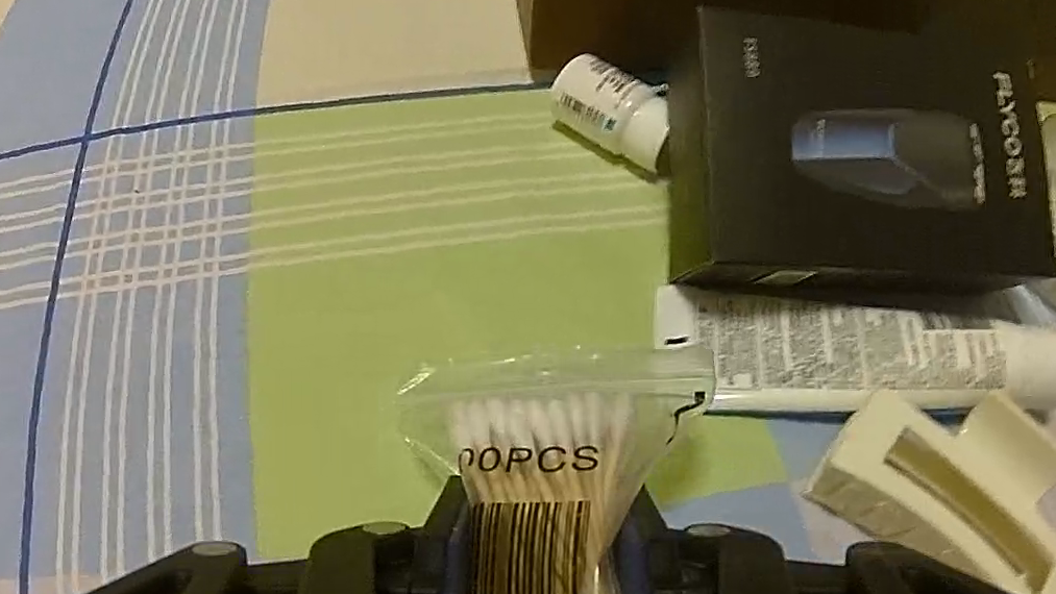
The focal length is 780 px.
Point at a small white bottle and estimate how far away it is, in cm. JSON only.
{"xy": [609, 109], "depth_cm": 26.8}
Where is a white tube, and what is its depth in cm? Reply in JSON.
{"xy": [868, 350], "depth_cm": 22.3}
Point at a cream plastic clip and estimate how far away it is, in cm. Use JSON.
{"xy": [941, 486], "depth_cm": 18.6}
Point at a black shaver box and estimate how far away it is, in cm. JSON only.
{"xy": [857, 161], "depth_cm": 21.7}
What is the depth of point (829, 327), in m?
0.231
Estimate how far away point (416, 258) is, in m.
0.249
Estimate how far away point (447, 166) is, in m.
0.273
